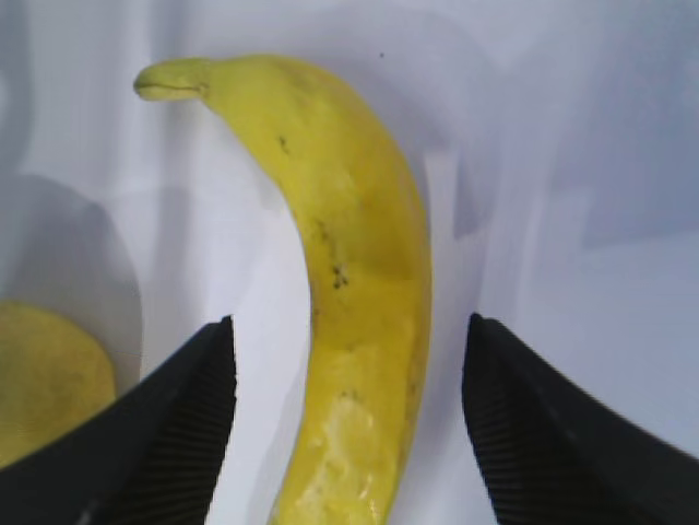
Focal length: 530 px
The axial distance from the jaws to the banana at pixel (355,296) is 0.01 metres.
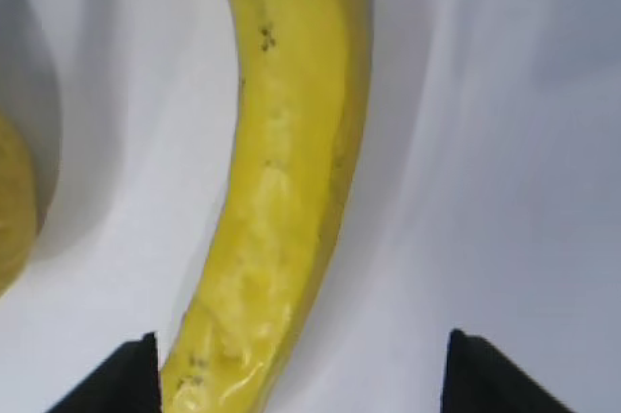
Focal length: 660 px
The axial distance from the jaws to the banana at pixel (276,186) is 0.06 metres.
